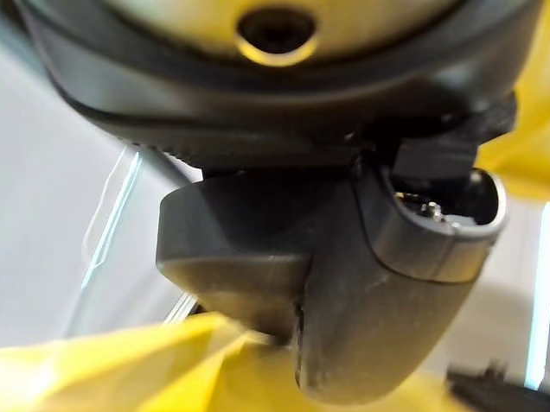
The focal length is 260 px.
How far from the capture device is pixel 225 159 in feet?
0.236

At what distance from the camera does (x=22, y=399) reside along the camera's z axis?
0.078m

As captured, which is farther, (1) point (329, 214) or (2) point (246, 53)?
(1) point (329, 214)

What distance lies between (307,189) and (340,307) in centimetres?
3.3

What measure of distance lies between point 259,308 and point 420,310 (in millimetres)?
51

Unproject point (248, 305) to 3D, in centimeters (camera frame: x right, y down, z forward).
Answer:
(-0.9, 3.5, 8.9)

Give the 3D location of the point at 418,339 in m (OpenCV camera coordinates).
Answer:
(0.038, 0.035, 0.066)

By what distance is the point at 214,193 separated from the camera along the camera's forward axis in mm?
83

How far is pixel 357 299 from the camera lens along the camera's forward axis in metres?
0.063

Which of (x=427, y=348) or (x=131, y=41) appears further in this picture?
(x=427, y=348)

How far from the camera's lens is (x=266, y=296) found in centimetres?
8.2

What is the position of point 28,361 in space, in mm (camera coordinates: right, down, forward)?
(-92, 58, 98)

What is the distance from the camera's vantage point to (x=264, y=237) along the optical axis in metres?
0.075

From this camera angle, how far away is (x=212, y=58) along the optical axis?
4.7 centimetres

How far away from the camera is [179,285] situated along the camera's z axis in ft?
0.300

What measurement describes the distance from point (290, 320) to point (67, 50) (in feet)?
0.310

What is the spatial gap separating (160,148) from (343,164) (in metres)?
0.046

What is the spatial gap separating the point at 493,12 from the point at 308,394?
11.2cm

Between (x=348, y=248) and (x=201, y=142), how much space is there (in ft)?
0.141

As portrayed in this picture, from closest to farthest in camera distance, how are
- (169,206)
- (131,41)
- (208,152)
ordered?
1. (131,41)
2. (208,152)
3. (169,206)

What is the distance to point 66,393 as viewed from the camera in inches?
3.23

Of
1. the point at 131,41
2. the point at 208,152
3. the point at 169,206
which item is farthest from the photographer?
the point at 169,206

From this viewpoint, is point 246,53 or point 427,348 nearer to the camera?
point 246,53
